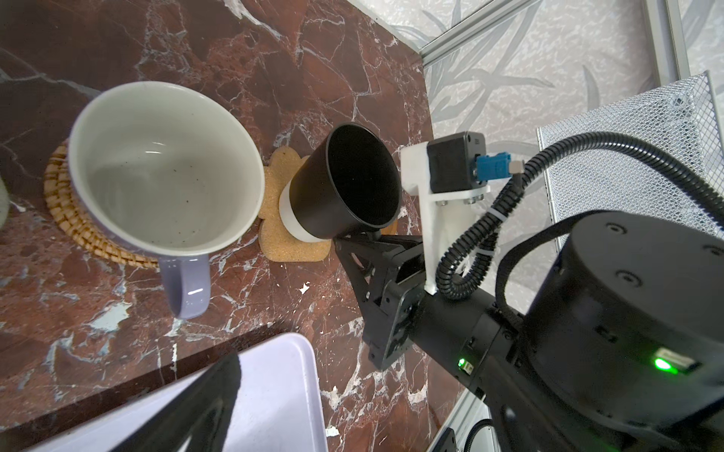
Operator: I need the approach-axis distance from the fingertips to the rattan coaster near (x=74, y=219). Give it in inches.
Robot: Approx. 3.6 in.
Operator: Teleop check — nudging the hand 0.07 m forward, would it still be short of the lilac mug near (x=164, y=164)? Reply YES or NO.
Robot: YES
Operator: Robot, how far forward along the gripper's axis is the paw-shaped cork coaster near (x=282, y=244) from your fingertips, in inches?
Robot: Around 6.8 in forward.
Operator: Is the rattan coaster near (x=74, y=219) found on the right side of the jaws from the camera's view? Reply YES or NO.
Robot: NO
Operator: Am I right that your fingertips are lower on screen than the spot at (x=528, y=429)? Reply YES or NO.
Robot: NO.
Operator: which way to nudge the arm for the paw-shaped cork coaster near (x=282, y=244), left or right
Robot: It's left for the paw-shaped cork coaster near (x=282, y=244).
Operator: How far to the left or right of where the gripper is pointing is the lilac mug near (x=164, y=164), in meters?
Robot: I'd say 0.151 m to the left.
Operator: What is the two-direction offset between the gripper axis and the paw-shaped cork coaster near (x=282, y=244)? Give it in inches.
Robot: Move the gripper 3.2 in to the left and 2.0 in down.
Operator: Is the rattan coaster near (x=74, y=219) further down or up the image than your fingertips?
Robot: In the image, the rattan coaster near (x=74, y=219) appears further up.
